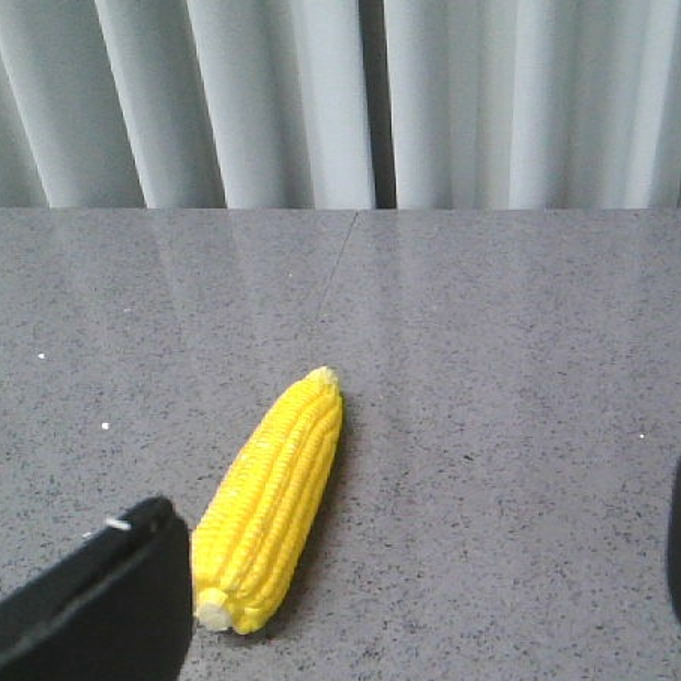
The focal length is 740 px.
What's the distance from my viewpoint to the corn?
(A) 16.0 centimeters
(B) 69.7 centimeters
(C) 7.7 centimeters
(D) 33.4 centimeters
D
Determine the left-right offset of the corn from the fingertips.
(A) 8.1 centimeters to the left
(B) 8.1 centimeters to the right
A
